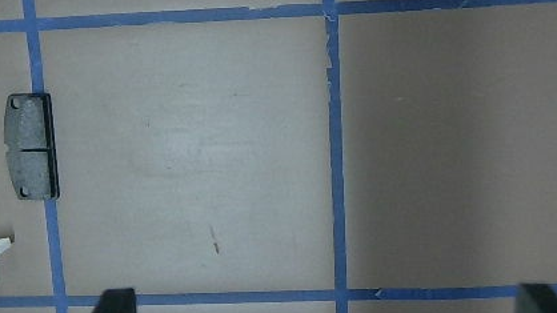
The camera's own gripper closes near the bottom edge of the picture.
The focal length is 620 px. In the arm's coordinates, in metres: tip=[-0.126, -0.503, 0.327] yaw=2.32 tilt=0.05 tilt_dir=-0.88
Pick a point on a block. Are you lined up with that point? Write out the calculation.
Block: pixel (32, 144)
Going straight down, the gripper lands at: (313, 102)
Gap right in the image ≈ -0.230 m
Gap up in the image ≈ -0.030 m
Image right, in the arm's axes = (cos(yaw), sin(yaw)) = (cos(2.32), sin(2.32)) = (-0.681, 0.732)
Image up, in the arm's axes = (-sin(yaw), cos(yaw)) = (-0.732, -0.681)
Move = gap right × image right + gap up × image up = -0.230 × (-0.681, 0.732) + (-0.030) × (-0.732, -0.681) = (0.179, -0.148) m
Goal = tip + move = (-0.126, -0.503) + (0.179, -0.148) = (0.053, -0.651) m
Distance to move = √(0.179² + (-0.148)²) = 0.232 m
Lined up (within 0.02 m)? 0.232 ≥ 0.02, so no
